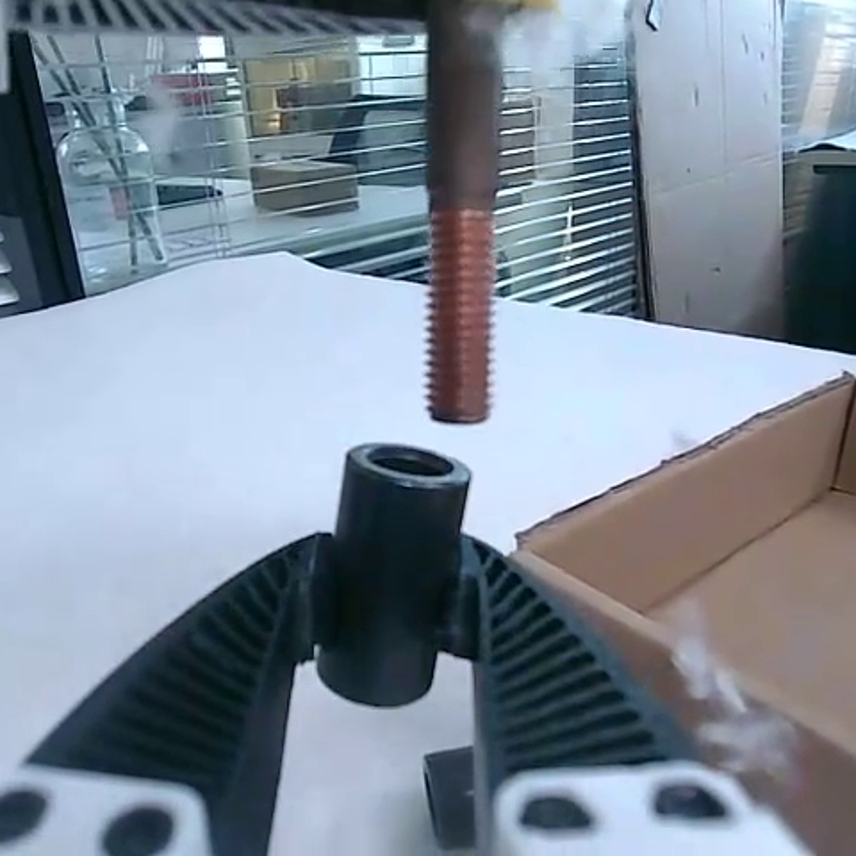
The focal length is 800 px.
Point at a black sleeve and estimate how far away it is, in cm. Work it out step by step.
Position in the image: (393, 567)
Edge pixels: (376, 706), (410, 446)
Apparent size = sqrt((410 - 376)**2 + (706 - 446)**2) = 262 px
Physical size ~ 3.8 cm
Distance = focal length * physical size / apparent size = 800 * 3.8 / 262 = 11.6 cm
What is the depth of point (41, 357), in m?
0.46
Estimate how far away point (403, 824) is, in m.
0.17
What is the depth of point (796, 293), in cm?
149.5
